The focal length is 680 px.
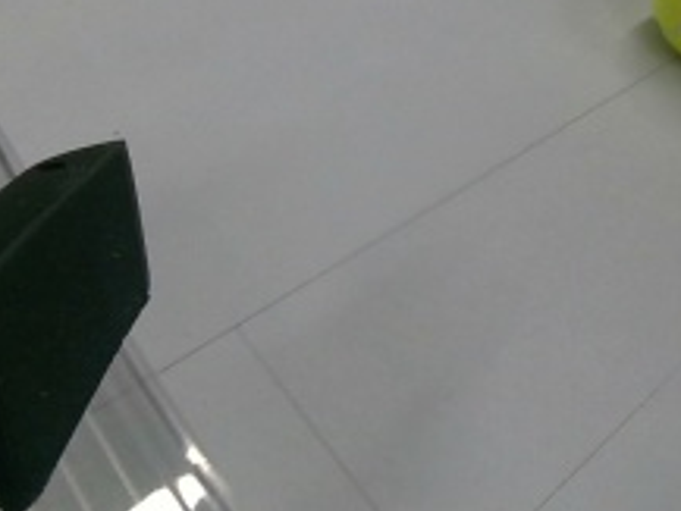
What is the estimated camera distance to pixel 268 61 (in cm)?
26.4

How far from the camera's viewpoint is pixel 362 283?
21.4cm

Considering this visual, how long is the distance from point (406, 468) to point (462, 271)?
68 millimetres

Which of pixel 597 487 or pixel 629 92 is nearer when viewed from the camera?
pixel 597 487

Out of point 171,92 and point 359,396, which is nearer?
point 359,396

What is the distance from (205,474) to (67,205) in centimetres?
11.5

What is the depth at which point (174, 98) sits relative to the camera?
248mm

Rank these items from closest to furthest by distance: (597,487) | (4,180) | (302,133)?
(597,487) → (4,180) → (302,133)

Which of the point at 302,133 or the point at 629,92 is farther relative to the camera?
the point at 629,92

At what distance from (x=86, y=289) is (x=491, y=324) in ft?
0.485

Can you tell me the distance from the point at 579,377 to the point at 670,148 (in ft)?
0.382

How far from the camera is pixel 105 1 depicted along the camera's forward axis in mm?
273

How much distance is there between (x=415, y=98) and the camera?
26.2 cm

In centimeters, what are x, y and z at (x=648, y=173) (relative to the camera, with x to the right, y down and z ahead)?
(11.9, -3.1, 25.3)

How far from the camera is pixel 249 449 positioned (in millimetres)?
183

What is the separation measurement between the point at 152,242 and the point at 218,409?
58mm

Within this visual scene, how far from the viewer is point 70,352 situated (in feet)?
0.270

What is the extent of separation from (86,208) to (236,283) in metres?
0.124

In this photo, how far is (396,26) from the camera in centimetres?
28.4

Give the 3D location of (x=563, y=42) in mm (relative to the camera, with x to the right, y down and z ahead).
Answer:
(99, -95, 292)

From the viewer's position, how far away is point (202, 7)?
0.276 metres

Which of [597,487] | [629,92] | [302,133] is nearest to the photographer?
[597,487]

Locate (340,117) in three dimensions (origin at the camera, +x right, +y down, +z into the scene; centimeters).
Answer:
(0.0, -5.1, 25.2)
